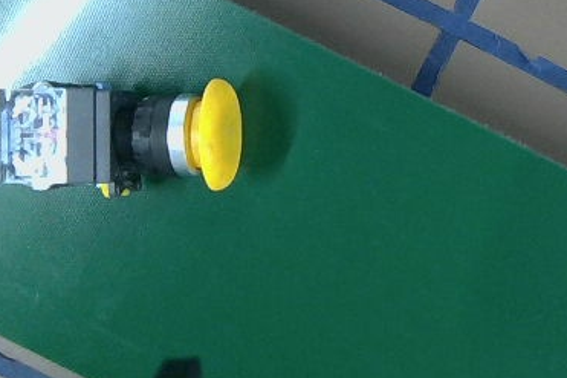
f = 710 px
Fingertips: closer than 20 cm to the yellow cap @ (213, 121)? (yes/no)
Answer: yes
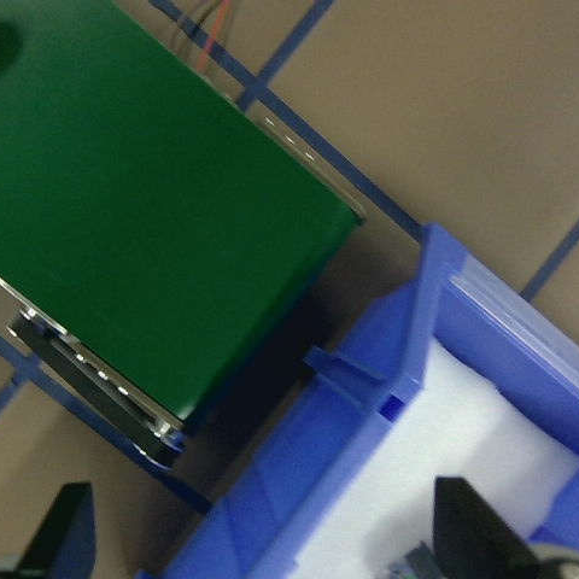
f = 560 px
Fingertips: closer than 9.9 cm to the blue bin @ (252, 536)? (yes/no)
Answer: no
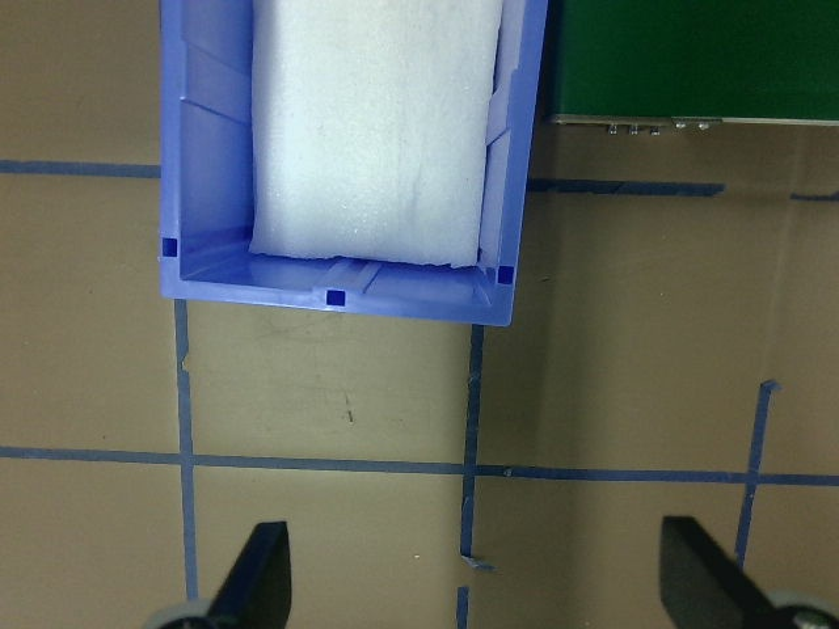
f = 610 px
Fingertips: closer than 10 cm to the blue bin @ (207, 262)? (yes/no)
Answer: no
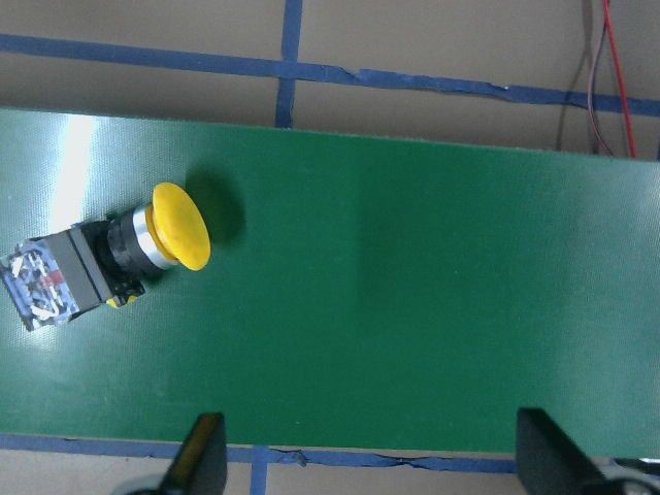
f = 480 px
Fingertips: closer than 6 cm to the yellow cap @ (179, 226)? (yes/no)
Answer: no
